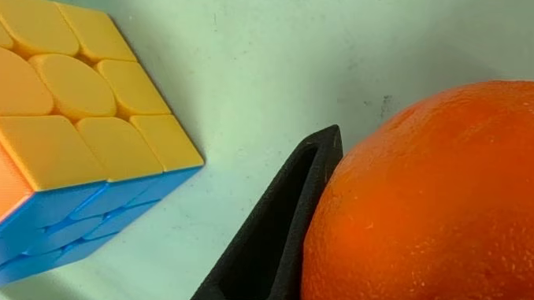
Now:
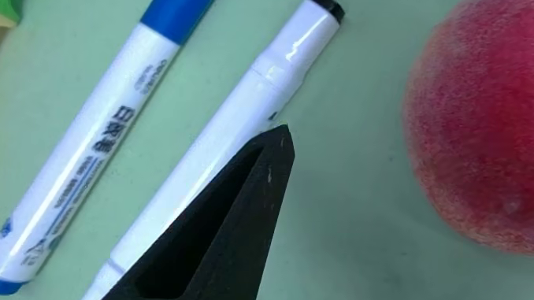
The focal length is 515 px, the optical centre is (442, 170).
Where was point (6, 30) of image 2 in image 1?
out of view
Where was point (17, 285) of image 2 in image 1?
out of view
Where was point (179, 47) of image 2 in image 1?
out of view
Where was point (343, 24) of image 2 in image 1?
out of view
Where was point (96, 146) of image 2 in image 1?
out of view
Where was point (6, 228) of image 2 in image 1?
out of view
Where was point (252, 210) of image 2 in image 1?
on the gripper
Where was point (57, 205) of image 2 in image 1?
out of view
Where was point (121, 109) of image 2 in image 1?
out of view
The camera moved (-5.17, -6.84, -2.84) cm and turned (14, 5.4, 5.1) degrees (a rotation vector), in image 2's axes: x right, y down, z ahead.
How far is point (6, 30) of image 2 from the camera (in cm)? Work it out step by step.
Same point in image 1: out of view, so can't triangulate
Depth by eye ≈ 19.9 cm
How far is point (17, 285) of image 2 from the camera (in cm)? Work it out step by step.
Same point in image 1: out of view, so can't triangulate
Depth by eye ≈ 17.7 cm
